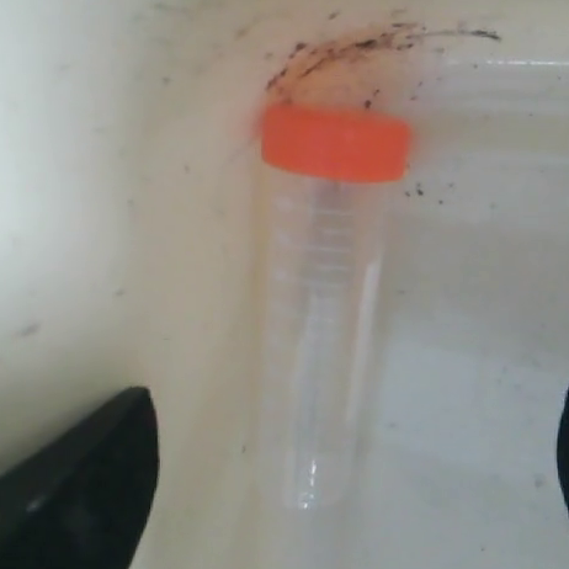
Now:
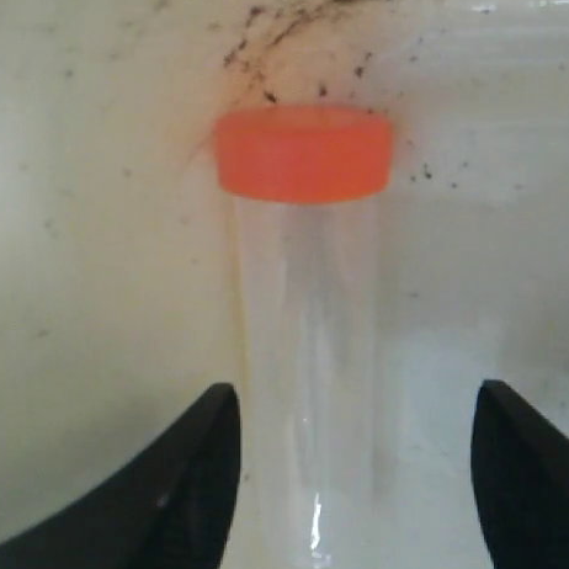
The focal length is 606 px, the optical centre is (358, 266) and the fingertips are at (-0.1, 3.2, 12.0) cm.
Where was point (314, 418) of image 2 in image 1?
[315, 376]
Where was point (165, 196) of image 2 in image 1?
[211, 185]
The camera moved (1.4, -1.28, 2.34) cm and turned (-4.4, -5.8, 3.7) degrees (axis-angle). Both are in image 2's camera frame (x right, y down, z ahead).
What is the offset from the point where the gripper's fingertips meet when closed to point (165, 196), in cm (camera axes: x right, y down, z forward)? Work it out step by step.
Match in image 1: (211, 185)
Lens distortion: small
With the camera's turn undone = (211, 185) rotated by (4.4, 5.8, -3.7) degrees = (267, 147)
Shift in x = 267 - 165 = 102 px
Pixels from centre = 267 - 358 = -91 px
Depth = (focal length · move right - pixels from centre · move ahead) / shift = (606 · 1.4 - (-91) · 2.34) / 102 = (848.4 - (-212.94)) / 102 = 1061.34 / 102 = 10.4 cm
Right of the camera = (x - centre x) · depth / focal length = (165 - 358) · 10.4 / 606 = -3.3 cm
Down from the camera = (y - centre y) · depth / focal length = (196 - 266) · 10.4 / 606 = -1.2 cm
From the fingertips = (right, down, depth) - fingertips = (-3.3, -1.2, 10.4) - (-0.1, 3.2, 12.0) = (-3.2, -4.4, -1.6) cm
Would closing now pinch that exact spot? no
